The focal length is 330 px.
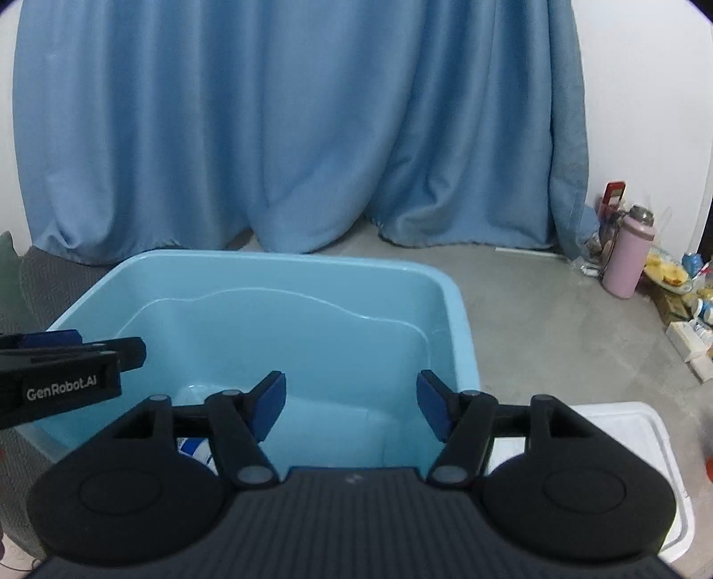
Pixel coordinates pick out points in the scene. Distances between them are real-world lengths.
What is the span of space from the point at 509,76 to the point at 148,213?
0.909m

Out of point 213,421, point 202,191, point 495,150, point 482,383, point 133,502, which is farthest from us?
point 202,191

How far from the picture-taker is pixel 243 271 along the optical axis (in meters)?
0.300

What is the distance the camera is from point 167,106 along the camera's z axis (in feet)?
1.961

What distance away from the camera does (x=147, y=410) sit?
0.075 meters

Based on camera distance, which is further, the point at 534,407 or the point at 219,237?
the point at 219,237

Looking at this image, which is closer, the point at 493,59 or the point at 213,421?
the point at 213,421

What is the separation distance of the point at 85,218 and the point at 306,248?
554 mm

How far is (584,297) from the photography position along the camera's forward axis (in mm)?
541

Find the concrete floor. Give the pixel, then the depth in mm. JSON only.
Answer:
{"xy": [557, 321], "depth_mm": 483}

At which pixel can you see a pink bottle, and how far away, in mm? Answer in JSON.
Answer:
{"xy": [626, 256], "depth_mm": 497}

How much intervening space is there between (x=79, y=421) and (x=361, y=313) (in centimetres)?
27.3

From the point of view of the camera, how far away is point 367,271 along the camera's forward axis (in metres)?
0.279

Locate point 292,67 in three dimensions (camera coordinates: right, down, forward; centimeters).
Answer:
(-12.1, -47.7, 55.4)

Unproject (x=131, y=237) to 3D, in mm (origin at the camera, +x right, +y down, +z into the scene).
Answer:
(-575, -164, 721)

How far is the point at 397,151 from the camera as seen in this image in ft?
2.048

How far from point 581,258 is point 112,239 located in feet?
3.628

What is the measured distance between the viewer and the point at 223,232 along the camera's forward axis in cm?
77.3

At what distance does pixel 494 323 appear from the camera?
485 mm
